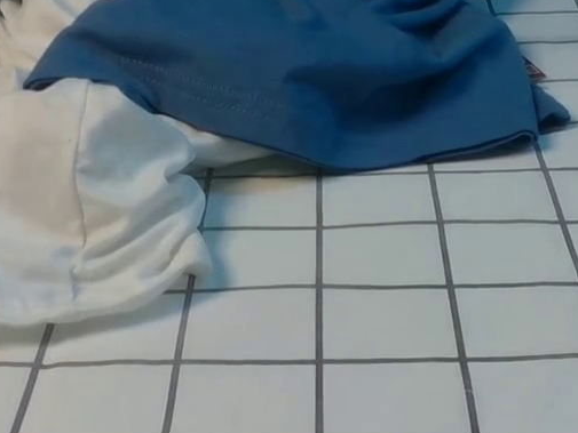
Looking at this photo, what's the depth of the tablecloth seen at (252, 405), in centimetres? Reply in plain English. -> Looking through the camera, the tablecloth seen at (252, 405) is about 32.7 cm away.
How far away from the viewer does the surface at (199, 410) sit, in centimetres? Reply in plain English. -> The camera sees the surface at (199, 410) at a depth of 32.7 cm.
Can you tell how far the surface at (62, 155) is from the camera, in centimetres? Reply in plain English. -> The camera's distance to the surface at (62, 155) comes out to 38.4 cm.
Tell me the distance from the viewpoint to the surface at (125, 205). I need it in centimetres. Reply in plain English. -> The surface at (125, 205) has a depth from the camera of 38.1 cm.
